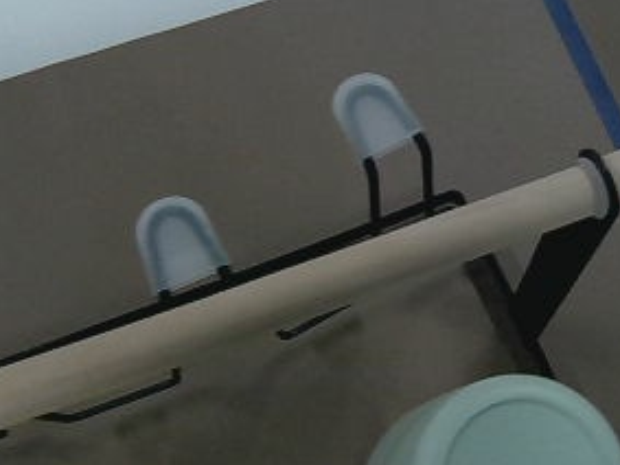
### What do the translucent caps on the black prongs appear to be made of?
Soft plastic or rubber

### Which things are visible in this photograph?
A pale cylindrical bar, a black wire frame with translucent caps, a pale green rounded object and a blue strip are visible.

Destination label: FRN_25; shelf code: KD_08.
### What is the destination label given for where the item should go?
The destination label is FRN_25.

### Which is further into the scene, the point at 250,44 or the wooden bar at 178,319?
The point at 250,44.

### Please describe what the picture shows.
The picture shows a pale bar alongside a black frame with two translucent-capped prongs above a greyish-brown surface, with a pale green rounded object in the lower right.

